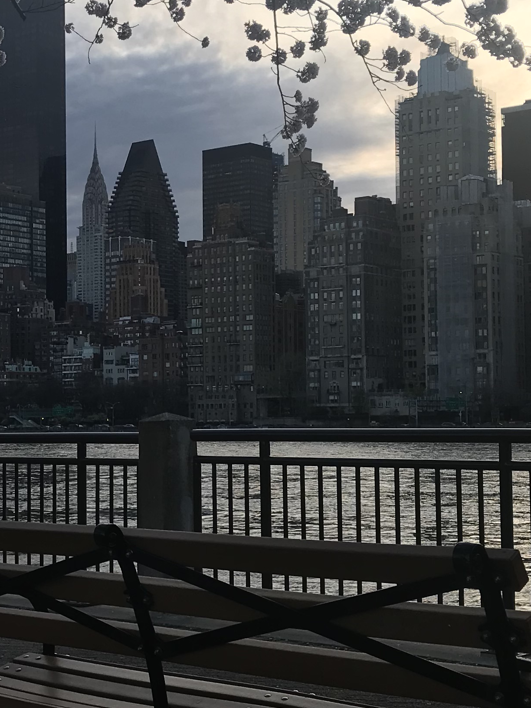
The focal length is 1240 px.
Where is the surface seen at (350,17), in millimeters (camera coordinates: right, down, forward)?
(551, -2226, 8377)

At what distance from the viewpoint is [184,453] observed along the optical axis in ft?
30.0

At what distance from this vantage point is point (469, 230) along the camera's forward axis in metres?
50.0

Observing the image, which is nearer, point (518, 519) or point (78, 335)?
point (518, 519)

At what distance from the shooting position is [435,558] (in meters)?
2.98

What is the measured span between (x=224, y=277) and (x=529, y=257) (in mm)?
20232

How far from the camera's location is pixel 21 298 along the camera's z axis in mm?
43249

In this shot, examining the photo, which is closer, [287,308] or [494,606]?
[494,606]

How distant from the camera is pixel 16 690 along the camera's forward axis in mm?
4060

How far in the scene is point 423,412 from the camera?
45544mm

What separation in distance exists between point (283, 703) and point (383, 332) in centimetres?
4687

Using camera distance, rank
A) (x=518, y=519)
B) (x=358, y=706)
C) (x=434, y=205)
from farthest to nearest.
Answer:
(x=434, y=205) > (x=518, y=519) > (x=358, y=706)

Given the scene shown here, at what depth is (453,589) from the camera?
2.92 metres

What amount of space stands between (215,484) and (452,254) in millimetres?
42832

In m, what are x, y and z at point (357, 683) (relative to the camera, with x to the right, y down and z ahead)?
(0.23, 0.85, 3.24)

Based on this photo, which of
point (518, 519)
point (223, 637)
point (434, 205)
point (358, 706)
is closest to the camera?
point (223, 637)

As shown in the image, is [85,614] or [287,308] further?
[287,308]

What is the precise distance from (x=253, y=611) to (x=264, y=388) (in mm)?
39831

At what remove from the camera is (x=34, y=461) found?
10.1 meters

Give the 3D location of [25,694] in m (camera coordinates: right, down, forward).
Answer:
(-0.79, 1.12, 4.02)

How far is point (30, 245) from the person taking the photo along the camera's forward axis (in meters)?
33.0

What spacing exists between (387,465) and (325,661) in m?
4.79

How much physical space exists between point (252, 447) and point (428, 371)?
40.6 meters
